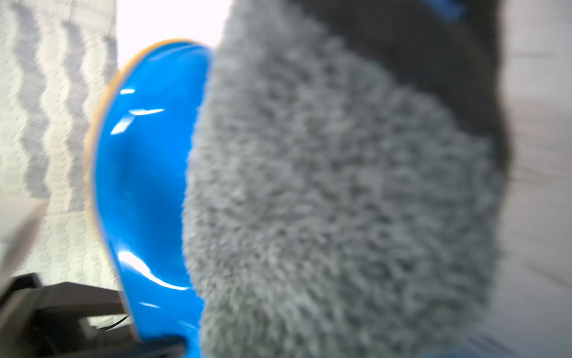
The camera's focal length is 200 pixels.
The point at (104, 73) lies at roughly 41.1 centimetres from the camera.
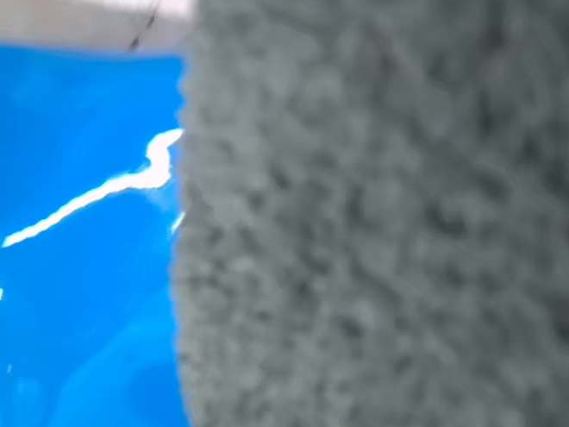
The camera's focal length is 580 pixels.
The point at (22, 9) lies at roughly 27.4 centimetres from the camera.
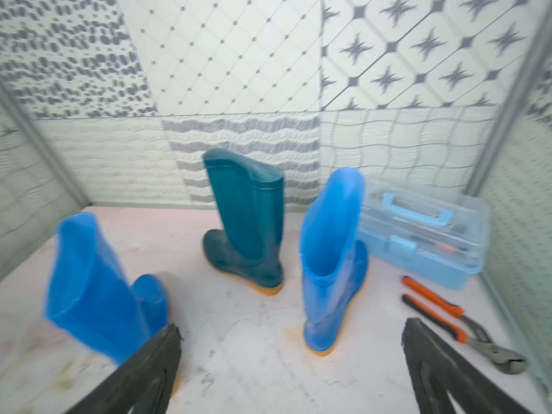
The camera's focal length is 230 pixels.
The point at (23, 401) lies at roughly 41.1 centimetres from the camera.
